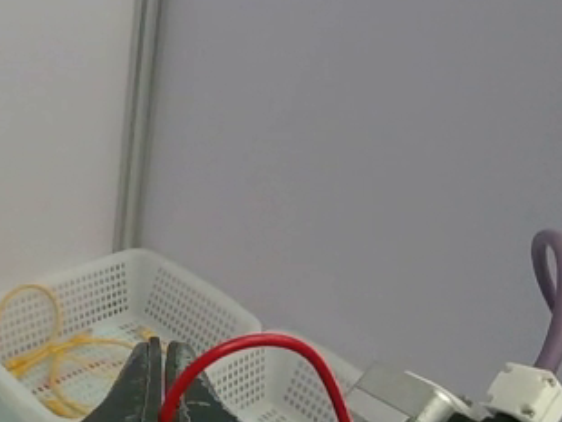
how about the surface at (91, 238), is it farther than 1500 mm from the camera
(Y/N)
N

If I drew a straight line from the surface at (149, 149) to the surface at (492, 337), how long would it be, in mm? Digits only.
518

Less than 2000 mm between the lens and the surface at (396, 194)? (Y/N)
Y

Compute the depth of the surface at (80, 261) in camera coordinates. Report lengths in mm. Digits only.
1015

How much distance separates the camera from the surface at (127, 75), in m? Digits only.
0.950

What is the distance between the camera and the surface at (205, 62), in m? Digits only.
0.919

